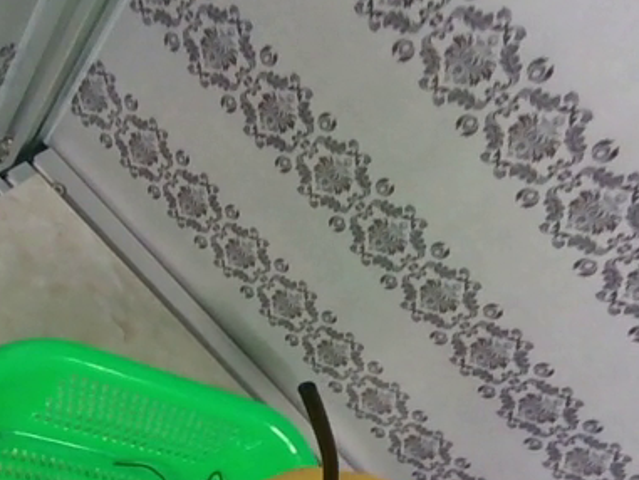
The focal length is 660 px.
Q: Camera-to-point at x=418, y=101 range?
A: 41.9 cm.
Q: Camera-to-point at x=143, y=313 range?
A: 56.9 cm.
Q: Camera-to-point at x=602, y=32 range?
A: 34.7 cm.
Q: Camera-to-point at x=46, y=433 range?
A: 46.9 cm.
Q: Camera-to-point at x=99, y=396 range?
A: 44.8 cm.
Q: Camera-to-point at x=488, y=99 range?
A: 39.6 cm.
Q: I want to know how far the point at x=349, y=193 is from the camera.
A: 48.2 cm.
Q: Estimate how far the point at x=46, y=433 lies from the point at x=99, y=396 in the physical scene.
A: 6.0 cm.
